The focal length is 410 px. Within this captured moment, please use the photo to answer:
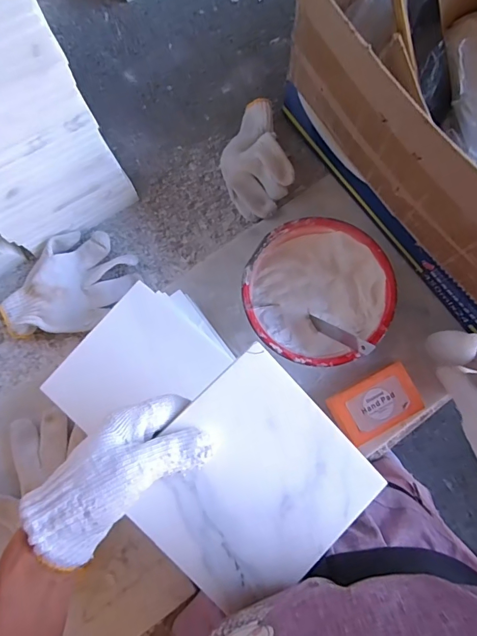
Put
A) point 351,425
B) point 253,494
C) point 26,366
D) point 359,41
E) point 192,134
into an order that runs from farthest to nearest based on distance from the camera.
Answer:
point 192,134
point 26,366
point 351,425
point 359,41
point 253,494

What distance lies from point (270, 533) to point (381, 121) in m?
0.359

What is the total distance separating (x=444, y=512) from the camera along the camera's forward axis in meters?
1.181

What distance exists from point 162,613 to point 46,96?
528mm

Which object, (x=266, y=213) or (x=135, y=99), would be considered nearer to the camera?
(x=266, y=213)

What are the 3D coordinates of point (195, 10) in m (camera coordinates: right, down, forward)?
(-0.063, -0.446, 0.593)

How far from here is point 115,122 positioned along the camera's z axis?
566 mm

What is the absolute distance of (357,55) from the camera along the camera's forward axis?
1.133ft

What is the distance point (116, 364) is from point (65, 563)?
193mm

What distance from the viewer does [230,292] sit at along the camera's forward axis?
0.507m

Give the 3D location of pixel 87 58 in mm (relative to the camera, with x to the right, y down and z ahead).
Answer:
(-216, -370, 582)

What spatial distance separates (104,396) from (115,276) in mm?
183

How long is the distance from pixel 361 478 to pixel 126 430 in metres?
0.182

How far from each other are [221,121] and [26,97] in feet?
0.964

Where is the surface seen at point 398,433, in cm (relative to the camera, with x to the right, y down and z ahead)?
(19.0, 13.7, 48.2)

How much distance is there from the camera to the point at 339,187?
0.528m

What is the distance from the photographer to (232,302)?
50.5cm

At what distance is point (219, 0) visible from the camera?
1.950 feet

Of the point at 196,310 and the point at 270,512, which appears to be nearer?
the point at 270,512

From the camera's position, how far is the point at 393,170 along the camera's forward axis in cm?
39.8

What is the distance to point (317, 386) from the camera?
49.2 cm

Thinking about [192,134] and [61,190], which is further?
[192,134]

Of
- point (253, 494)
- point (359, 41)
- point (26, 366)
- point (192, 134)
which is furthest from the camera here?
point (192, 134)
